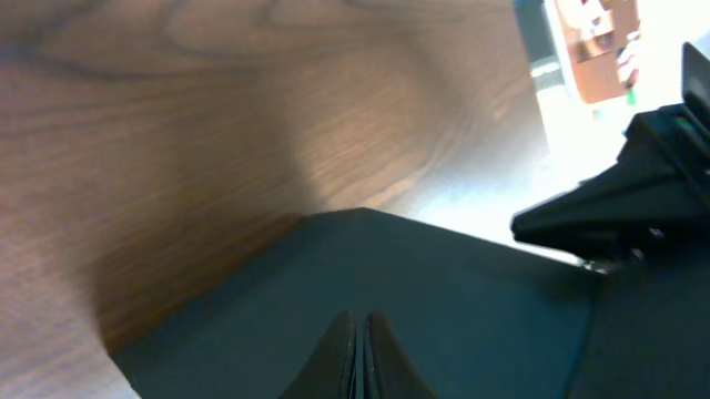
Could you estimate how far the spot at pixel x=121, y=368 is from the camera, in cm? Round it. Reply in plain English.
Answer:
The spot at pixel x=121, y=368 has a depth from the camera of 24 cm.
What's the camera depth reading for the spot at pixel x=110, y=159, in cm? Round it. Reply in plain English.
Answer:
The scene depth at the spot at pixel x=110, y=159 is 26 cm.
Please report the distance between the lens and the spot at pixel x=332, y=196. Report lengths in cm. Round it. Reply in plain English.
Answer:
In camera coordinates, the spot at pixel x=332, y=196 has a depth of 40 cm.
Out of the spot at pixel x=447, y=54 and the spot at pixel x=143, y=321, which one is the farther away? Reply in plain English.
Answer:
Of the spot at pixel x=447, y=54 and the spot at pixel x=143, y=321, the camera is farther from the spot at pixel x=447, y=54.
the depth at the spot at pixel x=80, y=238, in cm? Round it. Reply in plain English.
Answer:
The distance from the camera to the spot at pixel x=80, y=238 is 25 cm.
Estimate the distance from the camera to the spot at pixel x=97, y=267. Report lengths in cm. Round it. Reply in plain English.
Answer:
The camera sees the spot at pixel x=97, y=267 at a depth of 25 cm.
